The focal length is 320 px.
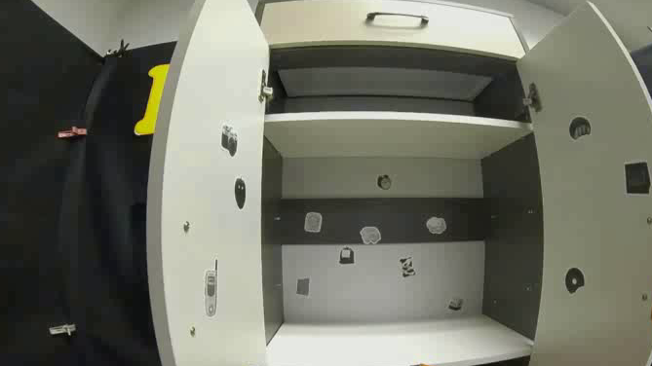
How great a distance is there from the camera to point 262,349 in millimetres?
400

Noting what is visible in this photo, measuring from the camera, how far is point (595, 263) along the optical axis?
283 millimetres

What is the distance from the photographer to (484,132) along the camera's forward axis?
0.523 metres

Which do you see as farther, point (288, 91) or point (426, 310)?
point (288, 91)

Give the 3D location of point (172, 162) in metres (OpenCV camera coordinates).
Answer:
(-0.119, -0.022, 0.224)

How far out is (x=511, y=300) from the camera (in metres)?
0.505

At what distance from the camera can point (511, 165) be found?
1.826 feet

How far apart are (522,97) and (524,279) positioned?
15.40 inches

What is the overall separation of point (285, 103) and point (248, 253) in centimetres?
48.9

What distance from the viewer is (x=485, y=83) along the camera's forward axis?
620 millimetres

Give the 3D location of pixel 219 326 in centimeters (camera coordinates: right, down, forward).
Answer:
(-11.1, 16.3, 27.4)

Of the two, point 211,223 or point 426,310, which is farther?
point 426,310

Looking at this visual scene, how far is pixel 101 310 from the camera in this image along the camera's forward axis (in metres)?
0.719

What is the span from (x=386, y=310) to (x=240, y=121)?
0.561m

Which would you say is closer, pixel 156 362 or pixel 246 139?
pixel 246 139

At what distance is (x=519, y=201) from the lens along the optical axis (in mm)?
519

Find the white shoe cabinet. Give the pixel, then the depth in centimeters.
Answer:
[394, 26], 51.8 centimeters

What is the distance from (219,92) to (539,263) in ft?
1.839
